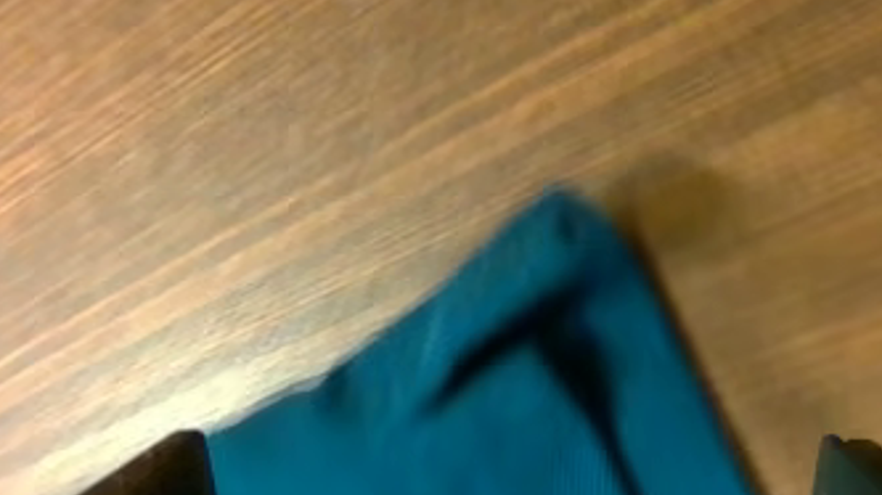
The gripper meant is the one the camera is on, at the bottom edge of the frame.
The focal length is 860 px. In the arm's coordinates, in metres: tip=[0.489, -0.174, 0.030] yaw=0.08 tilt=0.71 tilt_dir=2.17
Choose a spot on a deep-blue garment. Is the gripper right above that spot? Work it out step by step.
Deep-blue garment: pixel (486, 491)
Spot straight below the gripper: (638, 431)
Offset right in the picture ≈ -0.026 m
Offset up in the picture ≈ -0.011 m
Picture right, in the arm's axes = (cos(yaw), sin(yaw)) = (cos(0.08), sin(0.08)) = (0.997, 0.080)
Picture up, in the arm's axes = (-sin(yaw), cos(yaw)) = (-0.080, 0.997)
Move = offset right * picture right + offset up * picture up = -0.026 * (0.997, 0.080) + (-0.011) * (-0.080, 0.997) = (-0.025, -0.013) m
New position = tip + move = (0.489, -0.174) + (-0.025, -0.013) = (0.464, -0.187) m
Length of the move = sqrt((-0.025)^2 + (-0.013)^2) = 0.028 m
Lined up (within 0.02 m)? 0.028 >= 0.02, so no
